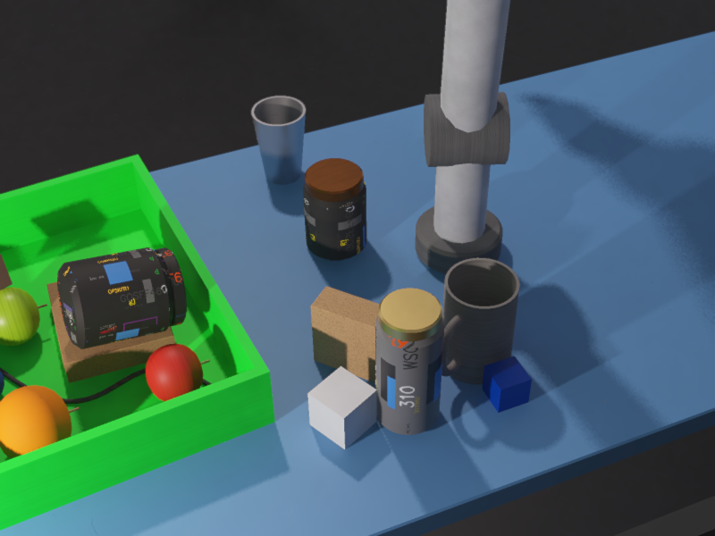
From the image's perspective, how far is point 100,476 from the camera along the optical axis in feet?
3.244

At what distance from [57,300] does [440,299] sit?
422 mm

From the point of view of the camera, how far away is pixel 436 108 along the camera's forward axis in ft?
3.621

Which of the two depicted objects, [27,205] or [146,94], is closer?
[27,205]

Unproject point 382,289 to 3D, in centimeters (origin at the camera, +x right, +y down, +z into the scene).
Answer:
(2.9, 2.5, 120.2)

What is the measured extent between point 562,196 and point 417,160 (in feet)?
0.640

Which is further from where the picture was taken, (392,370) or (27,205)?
(27,205)

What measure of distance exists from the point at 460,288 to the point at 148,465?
0.360m

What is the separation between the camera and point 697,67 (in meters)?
1.546

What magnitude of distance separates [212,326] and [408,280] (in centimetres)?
23.3

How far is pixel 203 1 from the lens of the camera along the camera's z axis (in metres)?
3.326

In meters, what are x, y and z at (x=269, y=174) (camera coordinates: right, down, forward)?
(-0.112, -0.119, 1.346)

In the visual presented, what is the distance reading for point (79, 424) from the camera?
1.058m

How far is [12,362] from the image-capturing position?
112.3cm

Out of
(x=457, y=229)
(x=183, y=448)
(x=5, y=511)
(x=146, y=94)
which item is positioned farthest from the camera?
(x=146, y=94)

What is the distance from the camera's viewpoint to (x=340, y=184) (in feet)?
3.871

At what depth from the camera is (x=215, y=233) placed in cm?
128.1

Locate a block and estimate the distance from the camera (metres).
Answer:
(506,384), 1.047 metres

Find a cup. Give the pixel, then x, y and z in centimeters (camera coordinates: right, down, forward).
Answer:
(280, 138), at (-9.5, -15.9, 129.3)
